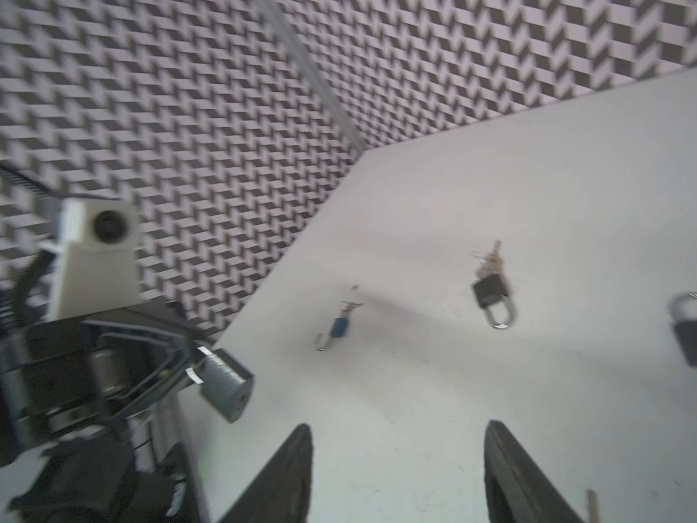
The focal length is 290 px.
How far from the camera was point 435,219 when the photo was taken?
428 millimetres

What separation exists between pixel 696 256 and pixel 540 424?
17.3cm

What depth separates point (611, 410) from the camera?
0.17 m

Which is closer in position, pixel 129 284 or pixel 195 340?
pixel 195 340

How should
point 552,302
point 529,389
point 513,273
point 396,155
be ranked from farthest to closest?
point 396,155 → point 513,273 → point 552,302 → point 529,389

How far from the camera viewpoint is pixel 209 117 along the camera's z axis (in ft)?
2.30

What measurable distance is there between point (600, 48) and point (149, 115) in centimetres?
77.5

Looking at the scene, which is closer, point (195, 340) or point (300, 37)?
point (195, 340)

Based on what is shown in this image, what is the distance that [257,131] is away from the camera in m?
0.76

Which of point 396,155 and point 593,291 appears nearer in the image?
point 593,291

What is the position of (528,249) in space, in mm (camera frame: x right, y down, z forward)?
(195, -12, 289)

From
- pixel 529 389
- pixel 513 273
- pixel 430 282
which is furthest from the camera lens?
pixel 430 282

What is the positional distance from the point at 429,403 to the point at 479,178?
1.033 feet

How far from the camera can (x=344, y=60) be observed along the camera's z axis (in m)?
0.69

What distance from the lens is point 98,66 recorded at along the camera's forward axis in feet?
1.98

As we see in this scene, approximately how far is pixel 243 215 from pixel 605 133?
715 millimetres

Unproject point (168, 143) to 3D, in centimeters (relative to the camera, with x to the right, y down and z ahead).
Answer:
(-35.8, -22.2, 66.7)

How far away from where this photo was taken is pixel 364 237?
53.4cm

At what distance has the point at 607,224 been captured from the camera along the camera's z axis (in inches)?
9.71

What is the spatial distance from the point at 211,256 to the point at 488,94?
67.1 cm

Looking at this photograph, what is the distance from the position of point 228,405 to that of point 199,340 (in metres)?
0.04

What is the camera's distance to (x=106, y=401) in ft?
0.68

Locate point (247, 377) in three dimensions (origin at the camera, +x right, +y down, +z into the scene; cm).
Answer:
(-5.6, 6.3, 17.4)
